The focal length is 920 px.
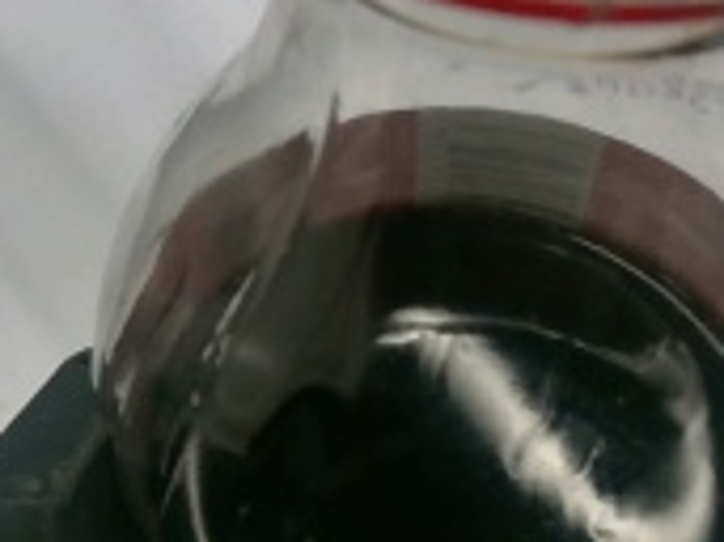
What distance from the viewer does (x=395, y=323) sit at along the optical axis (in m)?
0.063

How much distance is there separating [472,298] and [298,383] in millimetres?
13

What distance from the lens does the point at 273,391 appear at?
0.065 m

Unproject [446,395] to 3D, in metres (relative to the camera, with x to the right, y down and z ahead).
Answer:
(0.006, 0.009, 0.062)

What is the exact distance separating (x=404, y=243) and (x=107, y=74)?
0.294 meters

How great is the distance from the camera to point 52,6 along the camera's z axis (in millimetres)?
366

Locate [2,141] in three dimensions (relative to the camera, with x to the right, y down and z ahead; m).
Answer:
(-0.120, -0.043, 0.311)

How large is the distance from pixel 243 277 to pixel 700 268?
1.26 inches

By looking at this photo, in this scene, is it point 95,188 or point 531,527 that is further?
point 95,188

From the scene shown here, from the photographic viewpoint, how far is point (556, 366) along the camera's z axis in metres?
0.062

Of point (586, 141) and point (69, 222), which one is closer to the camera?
point (586, 141)

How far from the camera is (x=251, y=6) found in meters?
0.359

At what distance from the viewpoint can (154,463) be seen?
7.1cm

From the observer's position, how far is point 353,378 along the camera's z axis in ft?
0.207

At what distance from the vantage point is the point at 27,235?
281mm

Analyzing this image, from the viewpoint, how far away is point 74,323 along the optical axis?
0.842 feet

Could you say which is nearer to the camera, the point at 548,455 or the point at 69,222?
the point at 548,455

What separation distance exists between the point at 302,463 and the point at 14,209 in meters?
0.250

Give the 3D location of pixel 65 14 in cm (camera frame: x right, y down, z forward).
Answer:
(-11.4, -9.8, 36.1)
